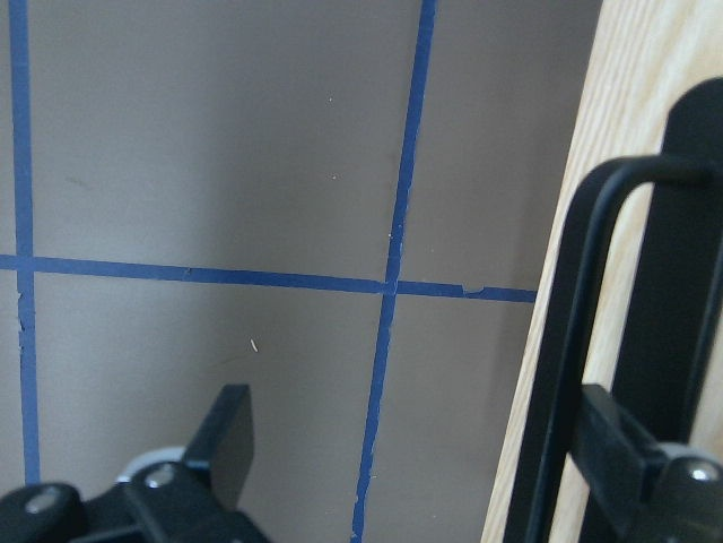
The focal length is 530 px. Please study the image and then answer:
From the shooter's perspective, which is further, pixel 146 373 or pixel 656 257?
pixel 146 373

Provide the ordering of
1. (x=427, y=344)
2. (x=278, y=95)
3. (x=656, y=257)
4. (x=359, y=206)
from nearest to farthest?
(x=656, y=257) → (x=278, y=95) → (x=359, y=206) → (x=427, y=344)

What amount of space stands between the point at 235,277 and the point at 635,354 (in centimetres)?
26.4

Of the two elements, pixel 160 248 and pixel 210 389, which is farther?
pixel 210 389

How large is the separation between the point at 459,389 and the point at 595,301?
28.6 centimetres

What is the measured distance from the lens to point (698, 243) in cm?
14.2

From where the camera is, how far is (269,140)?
34.0 cm

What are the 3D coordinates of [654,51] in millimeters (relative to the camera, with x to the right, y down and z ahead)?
(101, -78, 188)

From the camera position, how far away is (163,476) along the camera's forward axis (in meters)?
0.098

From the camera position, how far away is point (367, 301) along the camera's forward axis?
377 millimetres

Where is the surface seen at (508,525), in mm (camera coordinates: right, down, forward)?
(41, 75, 155)

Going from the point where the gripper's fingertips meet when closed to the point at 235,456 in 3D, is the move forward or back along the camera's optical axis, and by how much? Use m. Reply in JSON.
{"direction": "back", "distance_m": 0.032}

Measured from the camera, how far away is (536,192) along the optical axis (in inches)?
14.85

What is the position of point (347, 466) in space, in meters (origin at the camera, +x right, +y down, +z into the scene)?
(-0.018, 0.152, 0.409)

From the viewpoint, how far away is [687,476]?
9.7cm

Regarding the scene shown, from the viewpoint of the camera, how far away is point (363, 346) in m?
0.386

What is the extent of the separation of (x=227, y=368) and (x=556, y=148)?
27.8 centimetres

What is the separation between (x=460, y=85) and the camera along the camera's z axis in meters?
0.350

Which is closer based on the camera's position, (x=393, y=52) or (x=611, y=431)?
(x=611, y=431)

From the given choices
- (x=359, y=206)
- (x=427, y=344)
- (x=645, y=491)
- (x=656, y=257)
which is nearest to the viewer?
(x=645, y=491)

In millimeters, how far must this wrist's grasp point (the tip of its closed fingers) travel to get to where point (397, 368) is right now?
238

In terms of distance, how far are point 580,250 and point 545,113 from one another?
0.858ft

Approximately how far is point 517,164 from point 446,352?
5.74 inches

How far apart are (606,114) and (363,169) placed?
17.5 centimetres

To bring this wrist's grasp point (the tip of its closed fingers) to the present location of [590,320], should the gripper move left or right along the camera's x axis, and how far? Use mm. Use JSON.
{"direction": "right", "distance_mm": 44}

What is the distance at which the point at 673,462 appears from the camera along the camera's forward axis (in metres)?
0.103

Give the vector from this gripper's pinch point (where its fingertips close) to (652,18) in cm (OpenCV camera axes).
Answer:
(9.0, -12.9, 3.1)
